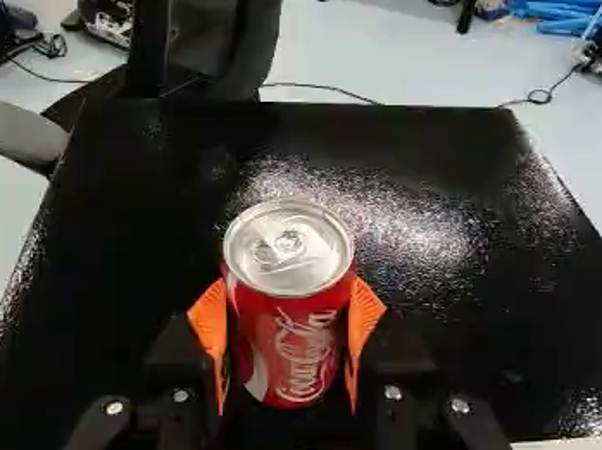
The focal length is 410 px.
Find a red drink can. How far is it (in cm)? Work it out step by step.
Pixel: (288, 250)
Edge pixels: (232, 303), (347, 303)
Size in the image = 347 − 232 = 115 px
Physical size ≈ 4.9 cm
Distance from the camera = focal length × physical size ÷ size in the image = 410 × 4.9 ÷ 115 = 17.5 cm
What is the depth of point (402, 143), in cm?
41.5
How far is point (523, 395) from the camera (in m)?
0.262
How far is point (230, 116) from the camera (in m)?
0.423
